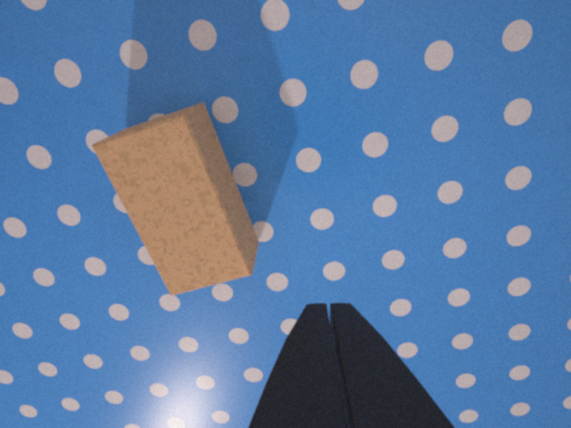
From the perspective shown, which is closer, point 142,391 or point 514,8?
point 514,8

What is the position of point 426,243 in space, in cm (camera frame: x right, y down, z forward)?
(5.9, 1.3, 16.1)

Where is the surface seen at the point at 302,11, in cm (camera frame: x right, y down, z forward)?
(0.6, -6.7, 12.7)

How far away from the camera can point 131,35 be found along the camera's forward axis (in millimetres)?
132

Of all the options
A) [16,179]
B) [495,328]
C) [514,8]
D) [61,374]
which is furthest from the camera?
[61,374]

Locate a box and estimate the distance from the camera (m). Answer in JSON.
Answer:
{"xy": [182, 199], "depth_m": 0.127}

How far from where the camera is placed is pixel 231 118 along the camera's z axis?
0.142m

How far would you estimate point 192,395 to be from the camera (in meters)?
0.201

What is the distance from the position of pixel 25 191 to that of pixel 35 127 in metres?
0.028

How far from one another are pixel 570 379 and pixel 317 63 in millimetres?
193

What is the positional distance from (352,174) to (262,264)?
55mm

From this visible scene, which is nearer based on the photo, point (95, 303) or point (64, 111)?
point (64, 111)

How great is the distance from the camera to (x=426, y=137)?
143 mm

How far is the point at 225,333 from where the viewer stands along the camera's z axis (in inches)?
7.22

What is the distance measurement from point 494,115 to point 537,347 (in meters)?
0.115

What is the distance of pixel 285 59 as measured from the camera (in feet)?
0.438

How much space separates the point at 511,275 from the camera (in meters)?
0.165

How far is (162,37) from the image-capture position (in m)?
0.132
